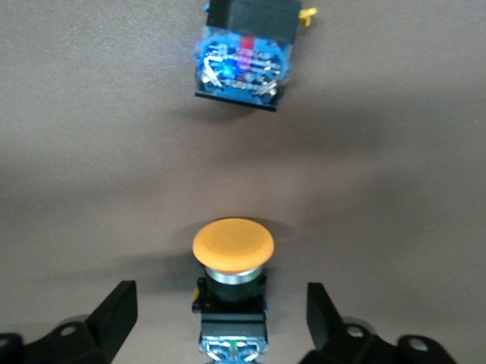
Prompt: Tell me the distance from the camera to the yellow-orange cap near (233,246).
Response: 13.7 centimeters

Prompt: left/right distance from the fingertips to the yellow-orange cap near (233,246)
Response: right 0.5 centimeters

